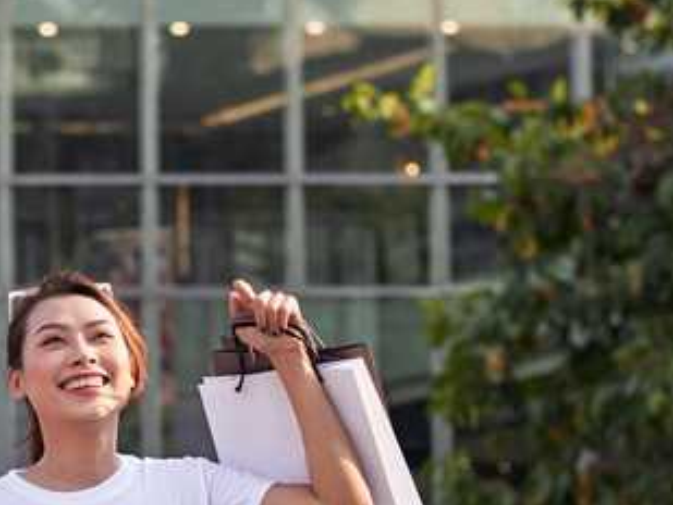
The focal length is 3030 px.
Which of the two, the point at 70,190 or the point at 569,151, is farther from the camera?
the point at 70,190

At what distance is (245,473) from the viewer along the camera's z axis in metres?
5.05

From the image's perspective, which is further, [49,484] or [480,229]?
[480,229]

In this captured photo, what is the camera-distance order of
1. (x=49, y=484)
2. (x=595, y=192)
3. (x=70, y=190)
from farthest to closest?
(x=70, y=190), (x=595, y=192), (x=49, y=484)

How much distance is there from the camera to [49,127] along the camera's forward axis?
100.0ft

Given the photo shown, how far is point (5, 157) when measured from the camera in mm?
30253

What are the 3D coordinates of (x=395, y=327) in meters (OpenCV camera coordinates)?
(0.59, 0.76, 30.71)

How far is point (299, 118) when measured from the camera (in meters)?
30.9

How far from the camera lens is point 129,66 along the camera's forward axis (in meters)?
30.6

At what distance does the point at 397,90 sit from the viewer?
31.0m

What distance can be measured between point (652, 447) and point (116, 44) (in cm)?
1265

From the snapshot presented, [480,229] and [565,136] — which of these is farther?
[480,229]

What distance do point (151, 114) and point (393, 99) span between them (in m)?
11.3

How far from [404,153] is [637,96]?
11087 millimetres

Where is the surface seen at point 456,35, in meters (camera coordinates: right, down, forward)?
(1.22, -2.21, 31.11)

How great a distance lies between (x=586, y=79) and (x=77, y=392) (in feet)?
86.5

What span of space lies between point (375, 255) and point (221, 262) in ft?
5.22

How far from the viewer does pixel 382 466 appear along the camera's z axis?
16.4ft

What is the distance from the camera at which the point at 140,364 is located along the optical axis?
5.11 m

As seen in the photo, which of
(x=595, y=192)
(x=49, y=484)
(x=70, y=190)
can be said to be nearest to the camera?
(x=49, y=484)

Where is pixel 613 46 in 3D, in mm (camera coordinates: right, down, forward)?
(2810, -2092, 31152)

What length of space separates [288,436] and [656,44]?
49.8ft

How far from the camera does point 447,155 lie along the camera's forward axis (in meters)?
19.9
